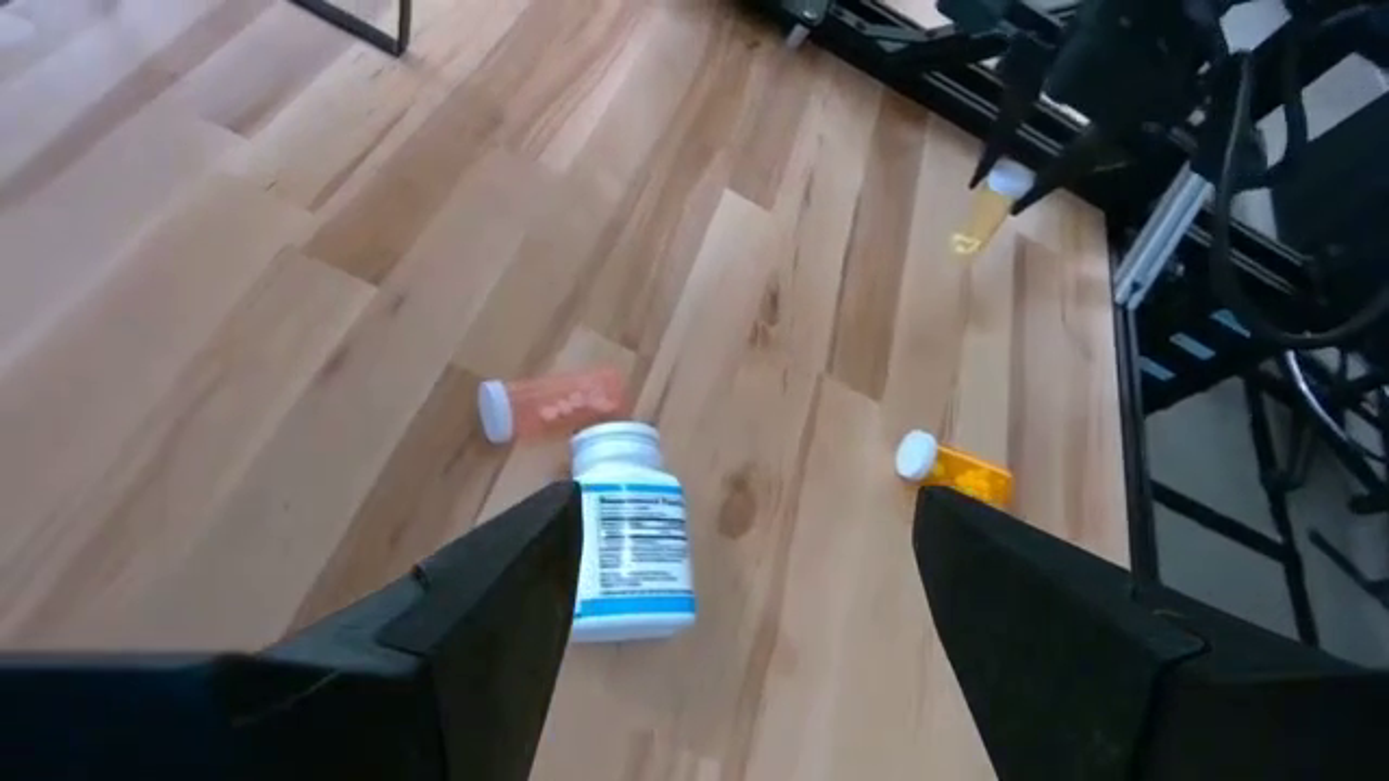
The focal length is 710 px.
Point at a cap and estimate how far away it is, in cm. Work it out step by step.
Pixel: (493, 402)
Endpoints: (491, 380), (498, 442)
Apparent size = √((498 - 491)² + (442 - 380)²) = 62 px
Real size ≈ 2.7 cm
Depth = focal length × real size / apparent size = 710 × 2.7 / 62 = 30.9 cm
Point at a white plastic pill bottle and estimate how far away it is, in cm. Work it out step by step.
Pixel: (634, 606)
Endpoints: (633, 424), (633, 638)
Apparent size = 638 - 424 = 214 px
Real size ≈ 8.6 cm
Depth = focal length × real size / apparent size = 710 × 8.6 / 214 = 28.5 cm
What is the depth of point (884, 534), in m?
0.365
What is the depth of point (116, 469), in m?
0.253
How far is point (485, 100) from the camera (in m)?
0.402
